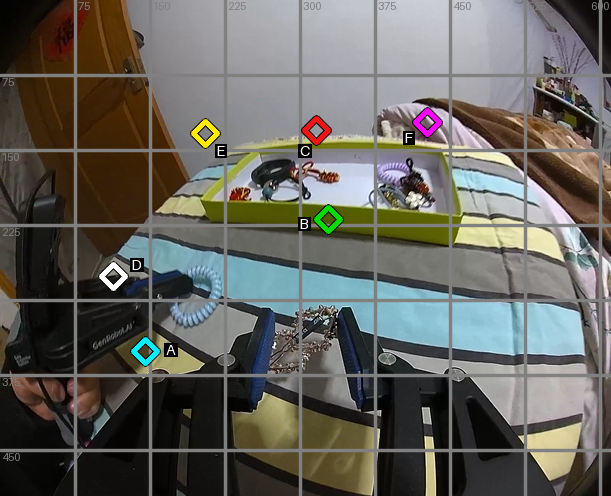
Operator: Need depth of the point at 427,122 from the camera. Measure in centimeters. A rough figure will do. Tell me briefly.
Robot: Roughly 45 cm.
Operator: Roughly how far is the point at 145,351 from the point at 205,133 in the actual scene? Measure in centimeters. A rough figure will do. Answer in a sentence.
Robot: I get 130 cm.
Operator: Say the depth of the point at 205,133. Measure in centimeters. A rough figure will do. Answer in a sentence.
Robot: The point at 205,133 sits about 112 cm away.
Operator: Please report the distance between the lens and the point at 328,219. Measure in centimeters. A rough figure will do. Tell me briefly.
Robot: 21 cm from the camera.
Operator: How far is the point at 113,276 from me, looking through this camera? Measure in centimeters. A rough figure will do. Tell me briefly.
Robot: 17 cm, roughly.
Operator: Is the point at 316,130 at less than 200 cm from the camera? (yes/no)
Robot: Yes
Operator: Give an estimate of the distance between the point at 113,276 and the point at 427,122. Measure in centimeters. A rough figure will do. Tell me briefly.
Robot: About 66 cm, straight-line.
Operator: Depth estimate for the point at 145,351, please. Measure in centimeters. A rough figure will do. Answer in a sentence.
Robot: I'd estimate 17 cm.
